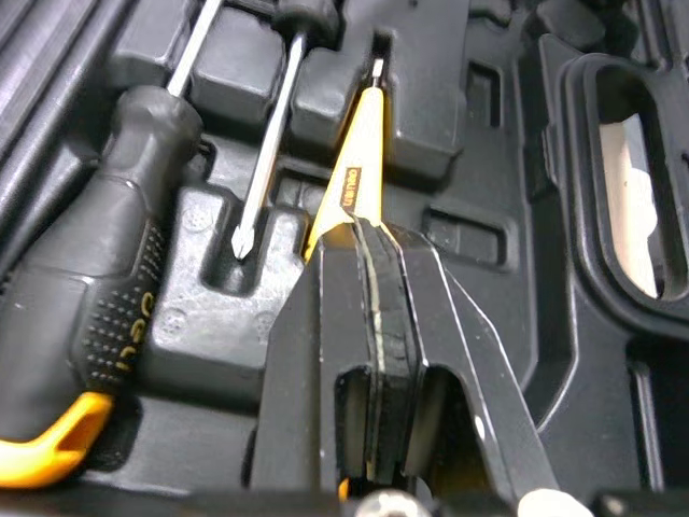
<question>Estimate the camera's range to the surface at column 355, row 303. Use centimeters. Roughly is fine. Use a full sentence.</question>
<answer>The surface at column 355, row 303 is at a depth of 6 cm.</answer>
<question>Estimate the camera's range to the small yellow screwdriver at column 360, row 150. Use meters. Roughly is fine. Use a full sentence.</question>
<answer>From the lens, the small yellow screwdriver at column 360, row 150 is about 0.11 m away.</answer>
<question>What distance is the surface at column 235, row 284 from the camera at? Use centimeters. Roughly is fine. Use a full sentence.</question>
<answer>The surface at column 235, row 284 has a depth from the camera of 10 cm.</answer>
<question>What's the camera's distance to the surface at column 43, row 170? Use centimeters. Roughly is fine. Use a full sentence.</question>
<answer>Seen from the camera, the surface at column 43, row 170 lies at a depth of 9 cm.</answer>
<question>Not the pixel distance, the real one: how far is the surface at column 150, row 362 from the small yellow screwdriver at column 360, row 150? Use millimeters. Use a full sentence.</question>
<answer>Taking depth into account, the surface at column 150, row 362 and the small yellow screwdriver at column 360, row 150 are 70 mm apart.</answer>
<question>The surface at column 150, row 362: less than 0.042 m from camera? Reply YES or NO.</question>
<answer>NO</answer>
